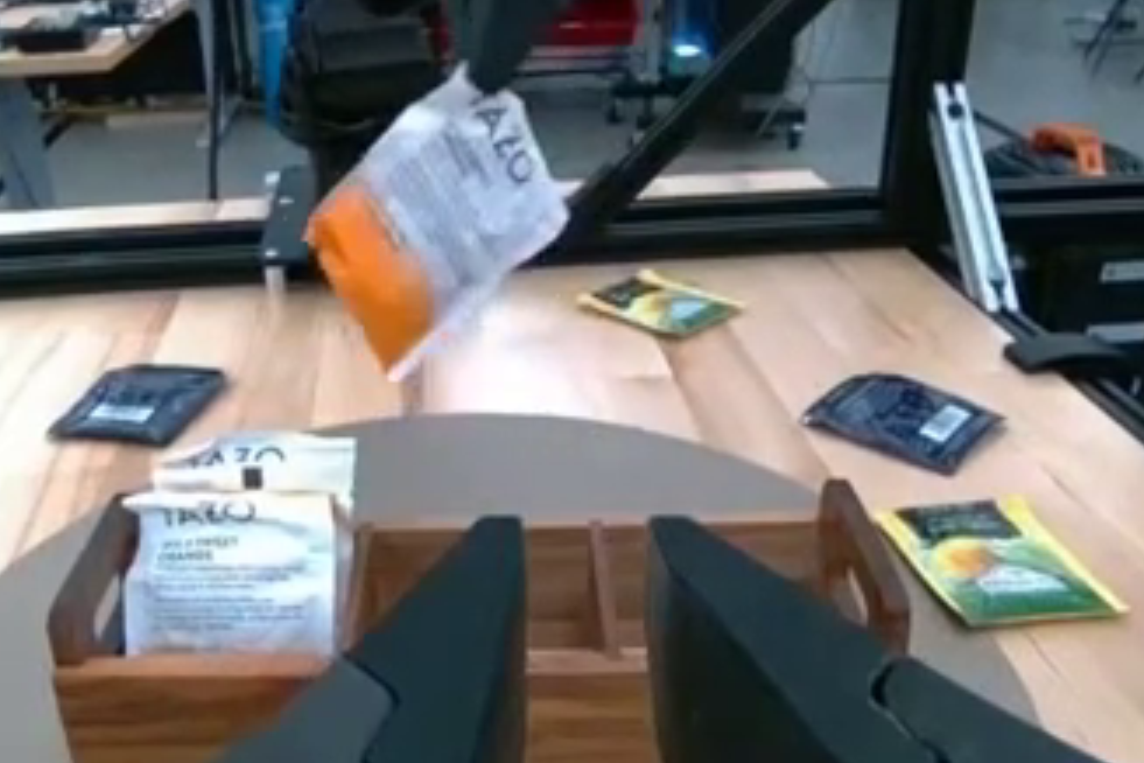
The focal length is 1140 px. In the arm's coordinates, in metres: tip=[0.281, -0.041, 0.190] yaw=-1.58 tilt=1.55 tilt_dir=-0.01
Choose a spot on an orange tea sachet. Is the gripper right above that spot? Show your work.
Orange tea sachet: pixel (432, 218)
Spot straight below the gripper: below the picture
Error right in the picture ≈ -0.025 m
Error up in the picture ≈ 0.219 m
Picture right, in the arm's axes = (cos(yaw), sin(yaw)) = (cos(-1.58), sin(-1.58)) = (-0.009, -1.000)
Picture up, in the arm's axes = (-sin(yaw), cos(yaw)) = (1.000, -0.009)
Move = error right × picture right + error up × picture up = -0.025 × (-0.009, -1.000) + 0.219 × (1.000, -0.009) = (0.219, 0.023) m
Goal = tip + move = (0.281, -0.041) + (0.219, 0.023) = (0.500, -0.018) m
Length of the move = √(0.219² + 0.023²) = 0.220 m
Lined up (within 0.02 m)? 0.220 ≥ 0.02, so no
